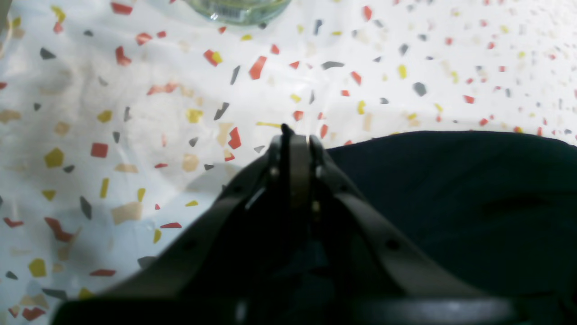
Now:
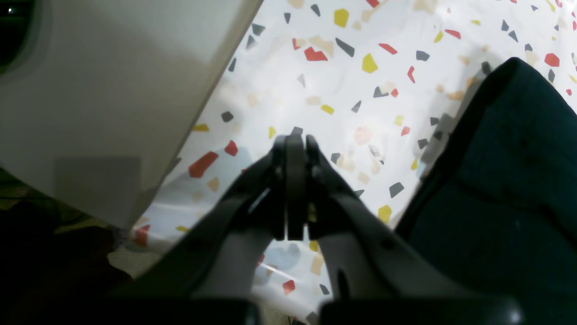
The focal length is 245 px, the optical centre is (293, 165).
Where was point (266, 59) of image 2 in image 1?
out of view
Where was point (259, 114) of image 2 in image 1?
out of view
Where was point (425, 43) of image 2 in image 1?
[146, 248]
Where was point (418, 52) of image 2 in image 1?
[142, 260]
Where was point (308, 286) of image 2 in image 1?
out of view
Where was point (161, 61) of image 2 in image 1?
out of view
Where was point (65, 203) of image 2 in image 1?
out of view
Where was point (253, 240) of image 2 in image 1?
on the gripper
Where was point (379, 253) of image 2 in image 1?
on the gripper
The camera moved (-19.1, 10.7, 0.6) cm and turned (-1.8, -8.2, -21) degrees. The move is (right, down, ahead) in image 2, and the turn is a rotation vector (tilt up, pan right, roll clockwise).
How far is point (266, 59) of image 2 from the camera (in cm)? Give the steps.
Match in image 1: out of view, so can't triangulate
Estimated depth: about 16.5 cm
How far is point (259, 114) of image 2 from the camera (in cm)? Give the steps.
Match in image 1: out of view, so can't triangulate
Estimated depth: about 16.8 cm
